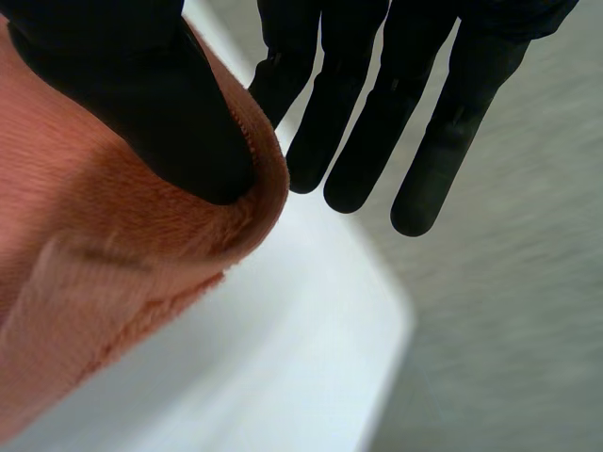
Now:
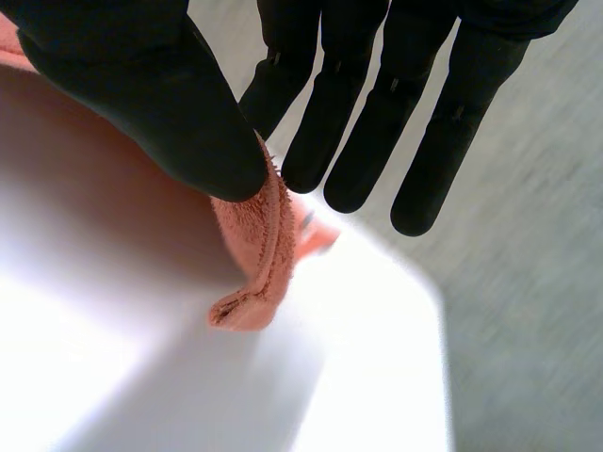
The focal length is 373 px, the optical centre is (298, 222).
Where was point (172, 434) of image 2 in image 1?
[157, 396]
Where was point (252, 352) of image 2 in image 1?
[234, 343]
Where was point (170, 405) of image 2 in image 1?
[161, 374]
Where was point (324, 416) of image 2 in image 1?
[275, 405]
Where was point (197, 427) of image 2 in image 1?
[176, 394]
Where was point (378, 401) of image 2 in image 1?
[324, 401]
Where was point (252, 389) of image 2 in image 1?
[224, 373]
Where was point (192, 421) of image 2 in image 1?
[174, 389]
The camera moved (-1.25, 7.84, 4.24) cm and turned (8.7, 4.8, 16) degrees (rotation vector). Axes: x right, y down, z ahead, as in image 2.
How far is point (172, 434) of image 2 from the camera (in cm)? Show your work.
In image 1: (157, 396)
Lens distortion: small
With the camera's turn undone = (157, 396) rotated by (-8.7, -4.8, -16) degrees = (174, 520)
Disparity in y = 520 - 434 = 86 px
Pixels from centre = 520 - 222 = 298 px
Depth = (focal length * move down - pixels from centre * move ahead) / disparity = (373 * 7.84 - 298 * 4.24) / 86 = (2924.32 - 1263.52) / 86 = 1660.8 / 86 = 19.3 cm
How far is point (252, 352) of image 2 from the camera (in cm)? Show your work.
In image 1: (234, 343)
Lens distortion: small
With the camera's turn undone = (234, 343) rotated by (-8.7, -4.8, -16) degrees = (244, 430)
Disparity in y = 430 - 352 = 78 px
Pixels from centre = 430 - 222 = 208 px
Depth = (focal length * move down - pixels from centre * move ahead) / disparity = (373 * 7.84 - 208 * 4.24) / 78 = (2924.32 - 881.92) / 78 = 2042.4 / 78 = 26.2 cm
